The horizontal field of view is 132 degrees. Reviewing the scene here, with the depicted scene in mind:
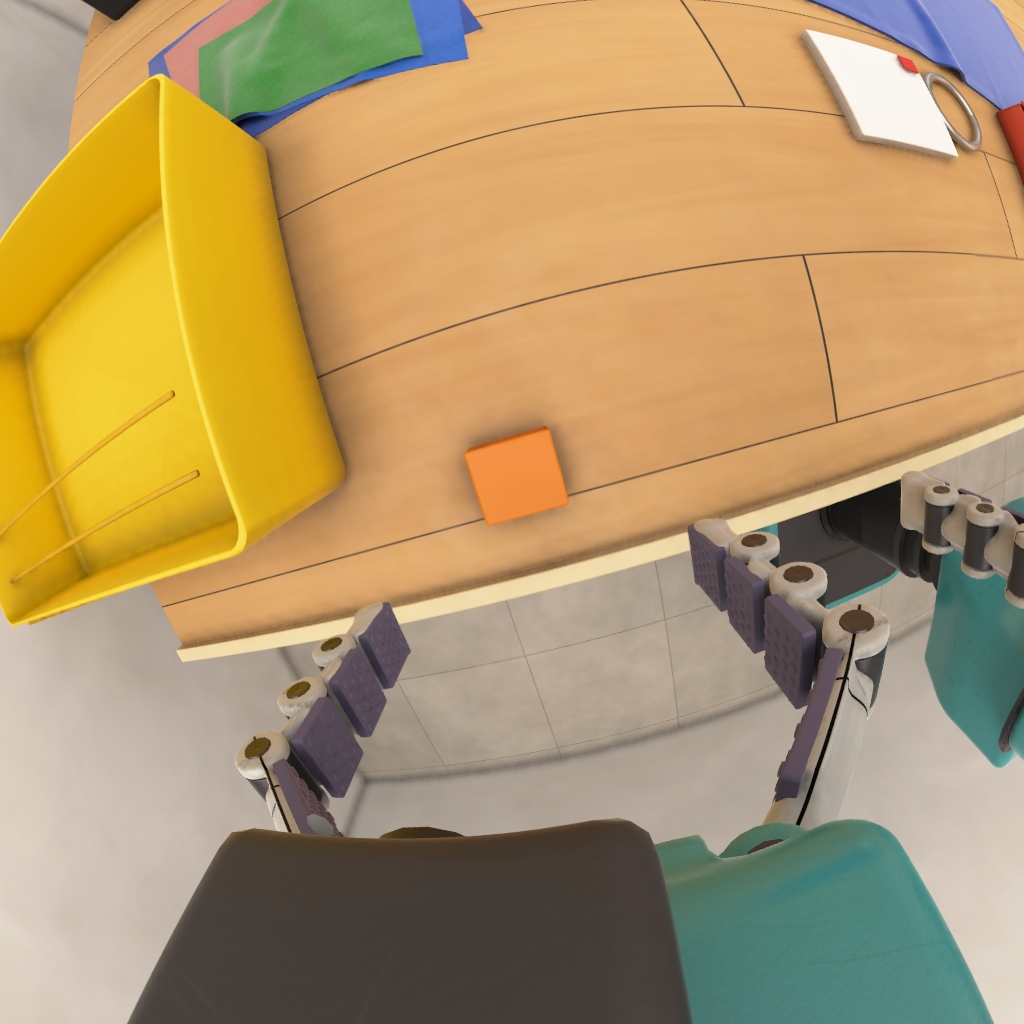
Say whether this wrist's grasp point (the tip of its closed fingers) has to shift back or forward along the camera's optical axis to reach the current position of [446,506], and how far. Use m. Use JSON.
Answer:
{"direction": "forward", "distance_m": 0.158}

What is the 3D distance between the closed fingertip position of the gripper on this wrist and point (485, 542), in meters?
0.168

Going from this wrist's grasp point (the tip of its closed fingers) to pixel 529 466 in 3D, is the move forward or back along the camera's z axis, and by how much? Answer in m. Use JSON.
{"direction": "forward", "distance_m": 0.126}

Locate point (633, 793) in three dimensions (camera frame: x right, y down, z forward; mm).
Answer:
(356, 825, 1093)

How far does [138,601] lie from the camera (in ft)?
2.461

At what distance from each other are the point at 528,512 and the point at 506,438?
0.049 m

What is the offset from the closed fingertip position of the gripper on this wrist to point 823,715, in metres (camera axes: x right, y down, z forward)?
(0.040, 0.003, -0.093)

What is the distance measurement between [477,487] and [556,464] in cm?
5.1

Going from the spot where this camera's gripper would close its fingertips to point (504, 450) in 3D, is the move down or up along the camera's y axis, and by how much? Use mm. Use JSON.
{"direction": "up", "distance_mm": 67}

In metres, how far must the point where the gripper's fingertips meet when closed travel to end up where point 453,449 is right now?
0.170

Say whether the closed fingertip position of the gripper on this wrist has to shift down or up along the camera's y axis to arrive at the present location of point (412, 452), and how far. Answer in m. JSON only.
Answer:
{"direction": "up", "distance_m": 0.070}

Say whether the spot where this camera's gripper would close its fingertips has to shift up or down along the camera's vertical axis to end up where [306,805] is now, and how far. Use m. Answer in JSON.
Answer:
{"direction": "down", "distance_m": 0.027}

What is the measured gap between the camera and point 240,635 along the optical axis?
1.123 feet

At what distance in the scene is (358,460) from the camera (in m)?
0.297

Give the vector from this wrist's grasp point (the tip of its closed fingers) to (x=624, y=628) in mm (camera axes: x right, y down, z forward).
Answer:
(298, 289, 1020)

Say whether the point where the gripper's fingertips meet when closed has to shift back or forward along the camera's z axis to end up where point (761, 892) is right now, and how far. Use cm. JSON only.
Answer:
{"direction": "back", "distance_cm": 12.2}

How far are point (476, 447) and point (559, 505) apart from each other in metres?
0.064

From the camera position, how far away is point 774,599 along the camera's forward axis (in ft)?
0.287

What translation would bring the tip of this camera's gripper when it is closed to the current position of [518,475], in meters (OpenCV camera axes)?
(-0.006, -0.052, 0.128)

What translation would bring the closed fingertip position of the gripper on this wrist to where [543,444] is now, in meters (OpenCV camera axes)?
(0.009, -0.071, 0.122)
